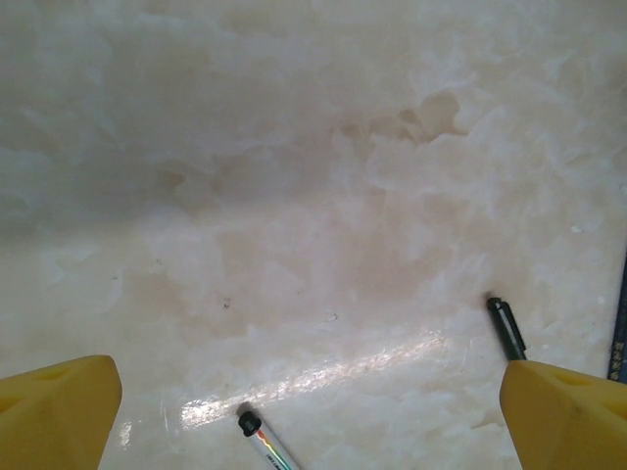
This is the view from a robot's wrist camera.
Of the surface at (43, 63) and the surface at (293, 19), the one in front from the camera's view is the surface at (43, 63).
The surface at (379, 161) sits 0.214 meters from the camera.
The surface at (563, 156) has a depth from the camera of 0.249 meters.
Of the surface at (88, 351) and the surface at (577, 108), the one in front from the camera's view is the surface at (88, 351).
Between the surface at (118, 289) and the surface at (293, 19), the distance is 0.160 meters.
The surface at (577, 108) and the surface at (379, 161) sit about 0.148 meters from each other.
